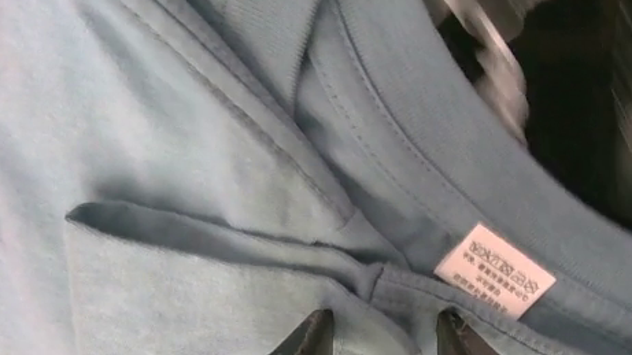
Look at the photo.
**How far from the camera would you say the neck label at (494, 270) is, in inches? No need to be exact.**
6

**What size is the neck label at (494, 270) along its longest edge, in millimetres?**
25

